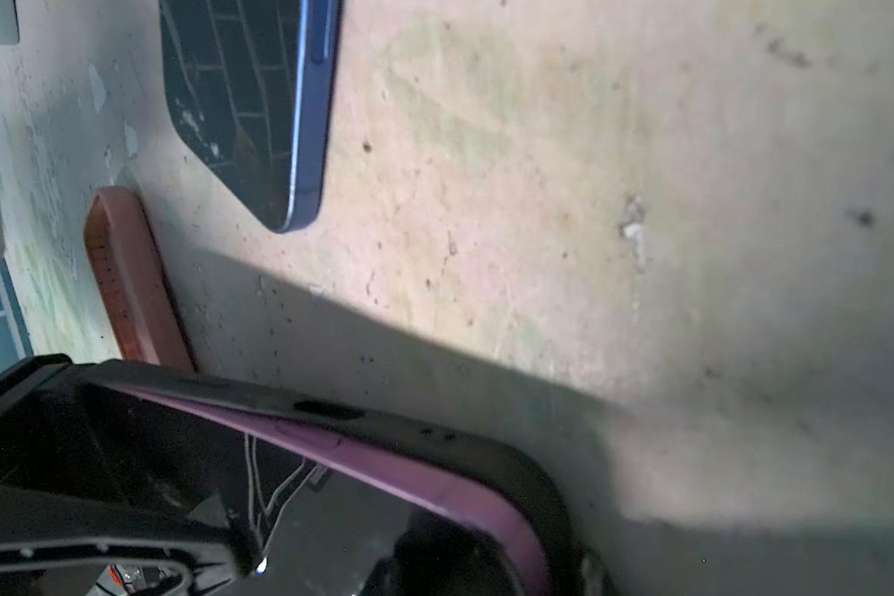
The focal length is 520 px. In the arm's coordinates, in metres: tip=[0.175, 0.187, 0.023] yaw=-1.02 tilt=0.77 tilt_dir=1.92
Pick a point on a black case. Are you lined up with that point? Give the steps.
Black case: pixel (447, 434)
Where the gripper would land if lowered vertically: (473, 581)
Offset right in the picture: about -0.016 m
Offset up in the picture: about 0.018 m
Picture right, in the arm's axes = (cos(yaw), sin(yaw)) = (cos(-1.02), sin(-1.02)) = (0.523, -0.852)
Picture up, in the arm's axes = (-sin(yaw), cos(yaw)) = (0.852, 0.523)
Move = offset right * picture right + offset up * picture up = -0.016 * (0.523, -0.852) + 0.018 * (0.852, 0.523) = (0.007, 0.023) m
New position = tip + move = (0.175, 0.187) + (0.007, 0.023) = (0.182, 0.210) m
Distance to move = sqrt(0.007^2 + 0.023^2) = 0.024 m
Lined up (within 0.02 m)? 0.024 >= 0.02, so no
